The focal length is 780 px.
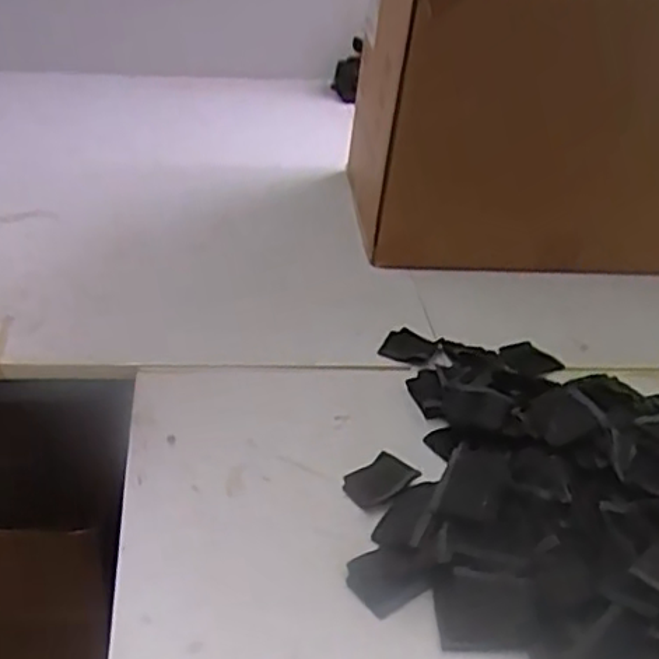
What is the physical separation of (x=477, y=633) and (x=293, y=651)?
125 millimetres

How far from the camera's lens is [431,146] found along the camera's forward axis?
0.882 metres

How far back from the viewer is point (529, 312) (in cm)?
92.2

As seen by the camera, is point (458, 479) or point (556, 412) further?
point (556, 412)

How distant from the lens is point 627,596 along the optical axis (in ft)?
1.657

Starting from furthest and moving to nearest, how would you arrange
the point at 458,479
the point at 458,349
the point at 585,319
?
the point at 585,319, the point at 458,349, the point at 458,479

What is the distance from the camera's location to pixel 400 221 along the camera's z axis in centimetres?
94.0

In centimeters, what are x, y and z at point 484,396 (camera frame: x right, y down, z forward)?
(13.5, 6.3, 70.2)

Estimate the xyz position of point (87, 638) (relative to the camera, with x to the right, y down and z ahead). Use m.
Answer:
(-0.348, 0.446, 1.057)

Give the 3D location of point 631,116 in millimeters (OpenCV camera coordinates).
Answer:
(323, -224, 910)

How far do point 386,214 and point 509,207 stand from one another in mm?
148

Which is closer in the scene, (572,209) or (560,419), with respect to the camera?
(560,419)

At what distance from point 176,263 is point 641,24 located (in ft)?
2.016

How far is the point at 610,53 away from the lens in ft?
2.837

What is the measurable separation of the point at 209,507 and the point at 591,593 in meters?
0.281

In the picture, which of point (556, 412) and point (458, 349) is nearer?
point (556, 412)

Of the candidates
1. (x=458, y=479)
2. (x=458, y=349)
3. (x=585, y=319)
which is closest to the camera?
(x=458, y=479)

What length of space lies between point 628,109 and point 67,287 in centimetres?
64.7

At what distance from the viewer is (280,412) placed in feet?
2.293

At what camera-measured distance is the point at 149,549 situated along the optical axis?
546 millimetres

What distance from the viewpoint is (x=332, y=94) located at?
5.262 ft

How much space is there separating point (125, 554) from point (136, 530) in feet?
0.082

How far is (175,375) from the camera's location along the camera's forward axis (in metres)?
0.734
